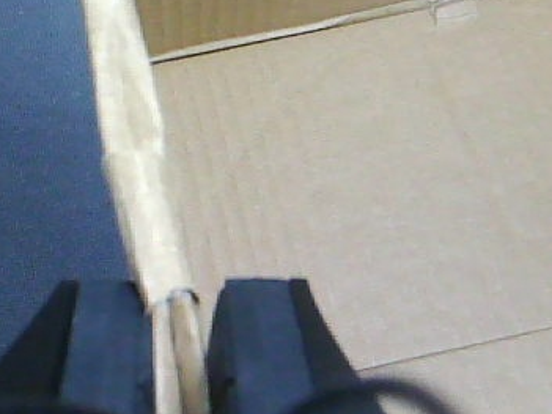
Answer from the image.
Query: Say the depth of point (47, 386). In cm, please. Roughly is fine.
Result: 9
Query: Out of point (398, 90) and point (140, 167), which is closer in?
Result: point (140, 167)
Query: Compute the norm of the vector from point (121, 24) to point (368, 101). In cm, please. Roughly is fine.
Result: 23
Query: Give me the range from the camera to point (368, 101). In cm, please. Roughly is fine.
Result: 34
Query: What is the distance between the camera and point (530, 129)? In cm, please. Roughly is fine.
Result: 34
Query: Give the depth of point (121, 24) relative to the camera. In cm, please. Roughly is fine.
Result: 12
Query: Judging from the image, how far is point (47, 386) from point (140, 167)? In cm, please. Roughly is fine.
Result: 4
